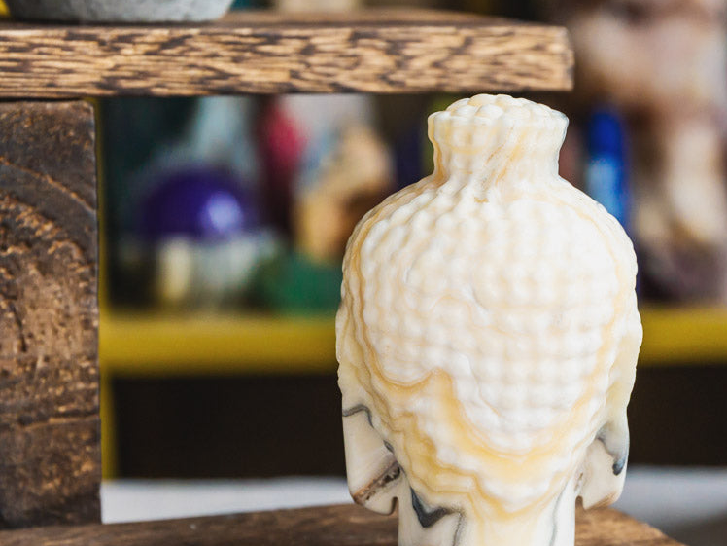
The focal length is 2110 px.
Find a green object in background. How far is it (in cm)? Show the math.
Position in the image: (299, 284)
Endpoints: (256, 281), (340, 287)
Apparent span = sqrt((340 - 256)^2 + (287 - 281)^2) = 84 px
True span: about 3.9 cm
Depth = focal length * true span / apparent span = 2110 * 3.9 / 84 = 98.0 cm
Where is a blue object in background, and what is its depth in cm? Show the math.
Position in the image: (608, 164)
Endpoints: (601, 109), (626, 230)
Apparent span = sqrt((626 - 601)^2 + (230 - 109)^2) = 124 px
True span: about 5.6 cm
Depth = focal length * true span / apparent span = 2110 * 5.6 / 124 = 95.3 cm
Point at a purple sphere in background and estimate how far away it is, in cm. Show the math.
Position in the image: (197, 206)
Endpoints: (141, 210), (255, 203)
Apparent span = sqrt((255 - 141)^2 + (210 - 203)^2) = 114 px
True span: about 5.1 cm
Depth = focal length * true span / apparent span = 2110 * 5.1 / 114 = 94.4 cm
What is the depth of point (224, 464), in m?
1.065
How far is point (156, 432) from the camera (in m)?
1.056
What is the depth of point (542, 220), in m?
0.562
